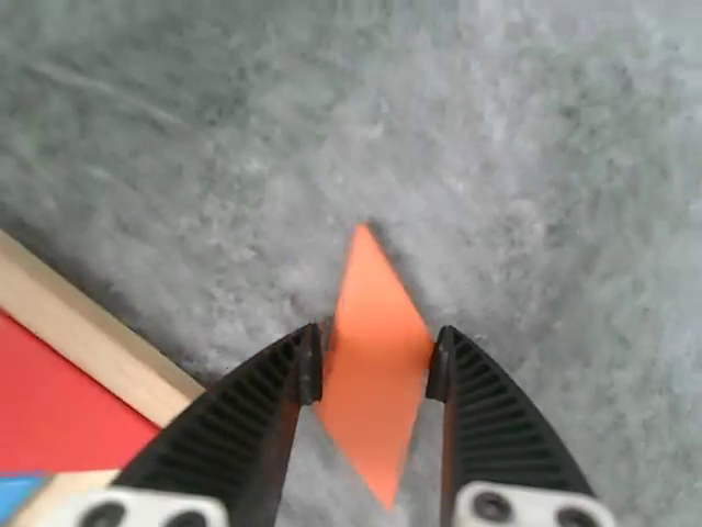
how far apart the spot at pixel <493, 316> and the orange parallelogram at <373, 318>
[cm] Approximately 4 cm
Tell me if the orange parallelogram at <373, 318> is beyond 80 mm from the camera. Yes
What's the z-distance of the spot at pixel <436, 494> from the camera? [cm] Approximately 15 cm
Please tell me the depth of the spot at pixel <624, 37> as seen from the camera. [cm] Approximately 12 cm
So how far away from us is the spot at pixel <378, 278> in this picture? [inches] Approximately 5 in
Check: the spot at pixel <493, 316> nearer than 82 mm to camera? No
